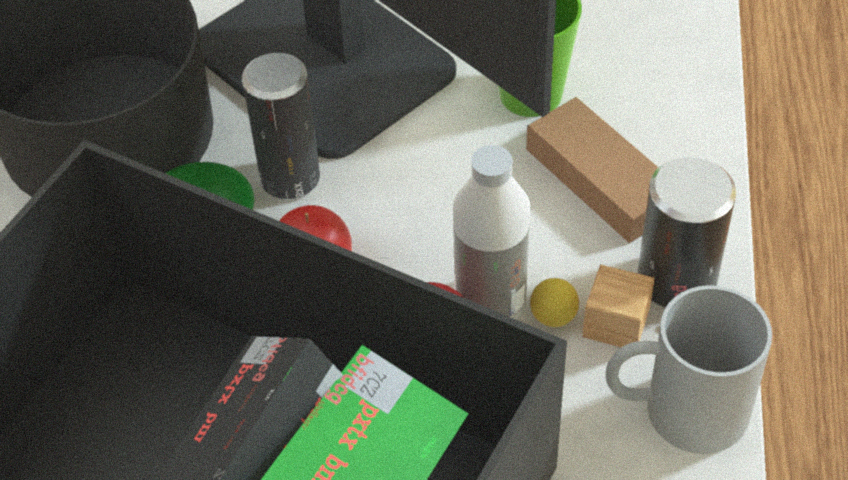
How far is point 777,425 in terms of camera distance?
6.640 ft

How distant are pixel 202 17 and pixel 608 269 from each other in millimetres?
508

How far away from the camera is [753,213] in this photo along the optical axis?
2.257 m

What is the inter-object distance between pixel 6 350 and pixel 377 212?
33.9 centimetres

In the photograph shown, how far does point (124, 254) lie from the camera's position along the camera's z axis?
1.201m

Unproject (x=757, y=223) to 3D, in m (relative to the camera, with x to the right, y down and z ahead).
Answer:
(0.509, -0.025, 2.245)

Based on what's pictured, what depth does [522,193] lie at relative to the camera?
3.635 feet

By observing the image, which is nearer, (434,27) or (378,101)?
(434,27)

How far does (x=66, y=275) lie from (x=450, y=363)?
0.313m

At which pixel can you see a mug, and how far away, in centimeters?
(707, 344), 113.7 centimeters

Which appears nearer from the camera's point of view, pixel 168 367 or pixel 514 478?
pixel 514 478

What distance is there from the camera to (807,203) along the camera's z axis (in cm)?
226.6

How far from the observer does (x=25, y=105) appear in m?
1.363

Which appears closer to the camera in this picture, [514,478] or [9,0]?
[514,478]

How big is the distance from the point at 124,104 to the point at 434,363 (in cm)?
45.4

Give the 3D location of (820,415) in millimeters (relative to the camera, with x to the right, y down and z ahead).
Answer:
(548, 242, 2032)

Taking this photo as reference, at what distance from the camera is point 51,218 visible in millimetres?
1097

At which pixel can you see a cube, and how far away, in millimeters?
[617, 306], 1151 millimeters

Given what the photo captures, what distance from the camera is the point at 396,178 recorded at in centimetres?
129.9
